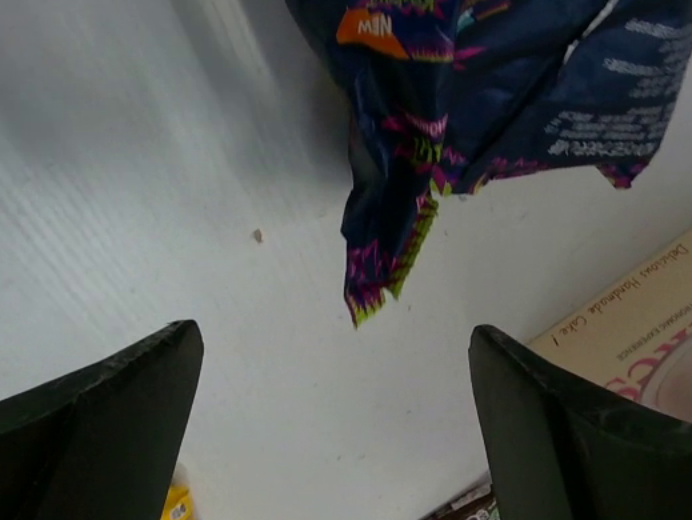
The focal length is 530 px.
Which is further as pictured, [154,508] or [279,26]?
[279,26]

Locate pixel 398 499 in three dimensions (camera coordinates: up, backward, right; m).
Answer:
(-0.192, -0.412, 0.042)

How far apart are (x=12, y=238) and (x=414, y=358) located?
0.220m

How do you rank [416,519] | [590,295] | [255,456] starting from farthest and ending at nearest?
[416,519]
[590,295]
[255,456]

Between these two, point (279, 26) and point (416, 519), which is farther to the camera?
point (416, 519)

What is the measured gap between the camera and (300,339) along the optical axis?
26.7 centimetres

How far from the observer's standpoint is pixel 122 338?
219 mm

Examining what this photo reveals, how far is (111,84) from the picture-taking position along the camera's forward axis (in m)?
0.167

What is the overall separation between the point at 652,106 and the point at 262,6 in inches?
5.75

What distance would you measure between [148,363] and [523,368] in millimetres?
79

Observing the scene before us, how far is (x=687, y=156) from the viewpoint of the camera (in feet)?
1.093

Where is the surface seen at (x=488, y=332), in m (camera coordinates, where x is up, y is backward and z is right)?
(-0.018, -0.131, 0.036)

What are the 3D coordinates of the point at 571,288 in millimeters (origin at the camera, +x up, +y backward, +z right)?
(-20, -357, 155)

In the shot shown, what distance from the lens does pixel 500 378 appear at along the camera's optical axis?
0.115 metres

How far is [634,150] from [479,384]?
144 mm

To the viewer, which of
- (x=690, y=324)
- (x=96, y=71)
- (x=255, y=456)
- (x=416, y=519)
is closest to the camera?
(x=96, y=71)

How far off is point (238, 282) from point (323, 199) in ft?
0.170

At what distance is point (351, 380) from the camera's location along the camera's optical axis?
304 mm

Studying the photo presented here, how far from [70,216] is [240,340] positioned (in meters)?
0.097

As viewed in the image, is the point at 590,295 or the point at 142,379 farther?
the point at 590,295

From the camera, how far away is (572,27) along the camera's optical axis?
0.152m

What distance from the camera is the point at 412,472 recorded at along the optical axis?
399 mm

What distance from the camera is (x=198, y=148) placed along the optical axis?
7.51 inches
